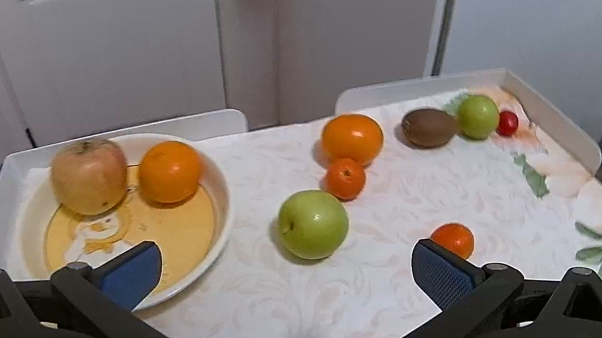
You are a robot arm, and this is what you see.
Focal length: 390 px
(1) Depth estimate for the green fruit at (476, 112), please. In cm, please. Format: JSON
Solution: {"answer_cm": 40.5}
(2) Not the length, the width: how wide is the apple at (311, 218) (cm)? Format: JSON
Solution: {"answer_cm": 5.4}
(3) distance from the apple at (311, 218) to the green fruit at (476, 112) (cm)? Format: JSON
Solution: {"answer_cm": 25.0}
(4) Depth estimate for the apple at (311, 218), please. In cm, please. Format: JSON
Solution: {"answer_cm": 28.4}
